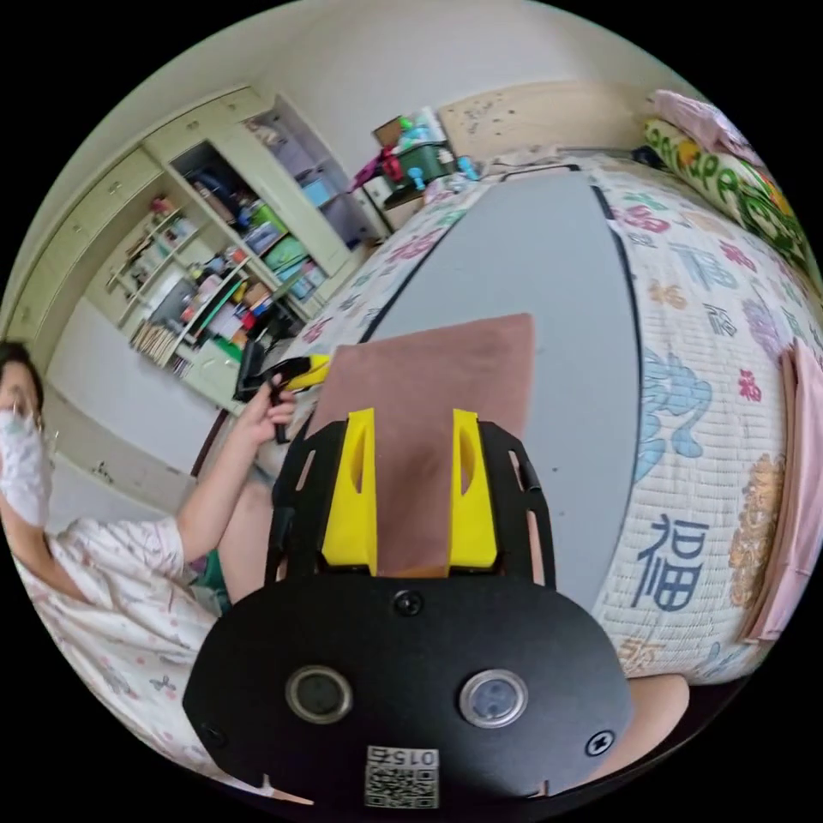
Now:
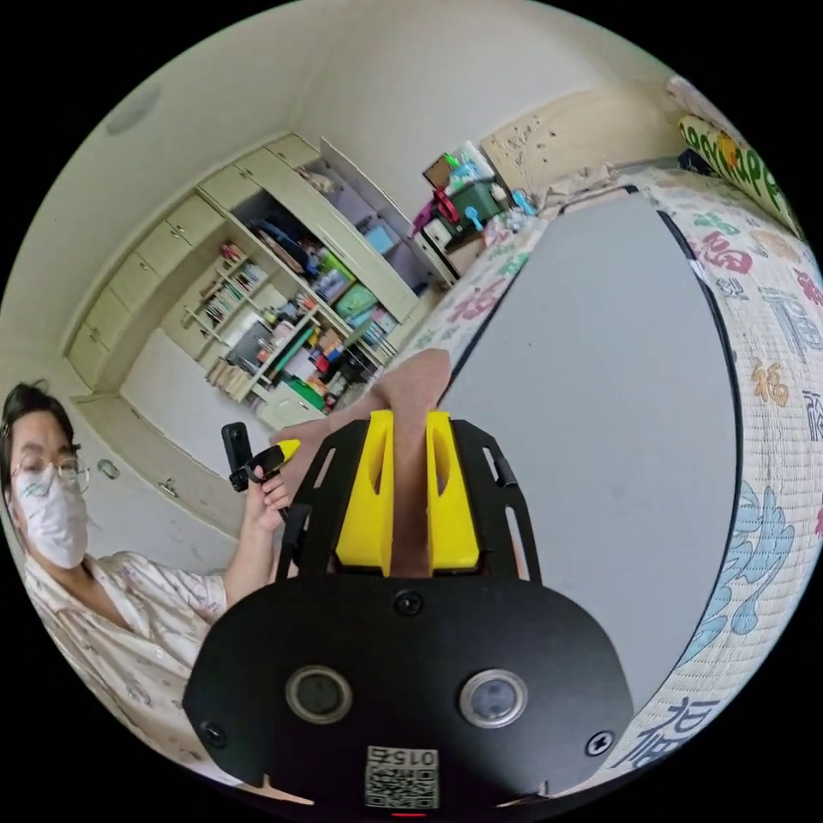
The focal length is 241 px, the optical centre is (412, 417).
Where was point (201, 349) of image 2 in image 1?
[124, 314]
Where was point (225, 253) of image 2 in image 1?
[156, 208]
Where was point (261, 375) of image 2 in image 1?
[186, 335]
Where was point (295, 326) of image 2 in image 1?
[222, 280]
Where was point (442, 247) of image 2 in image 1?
[381, 203]
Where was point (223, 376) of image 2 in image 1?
[147, 340]
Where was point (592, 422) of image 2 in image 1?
[517, 313]
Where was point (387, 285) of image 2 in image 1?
[319, 240]
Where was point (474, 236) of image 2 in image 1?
[414, 194]
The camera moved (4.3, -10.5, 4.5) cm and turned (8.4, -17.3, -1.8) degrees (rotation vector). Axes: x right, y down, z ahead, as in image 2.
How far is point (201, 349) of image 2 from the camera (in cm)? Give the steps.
Same point in image 1: (124, 314)
Lens distortion: too large to triangulate
Depth by eye ~ 192.9 cm
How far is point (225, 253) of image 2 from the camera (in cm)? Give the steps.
Same point in image 1: (156, 208)
Lens distortion: too large to triangulate
Depth by eye ~ 181.2 cm
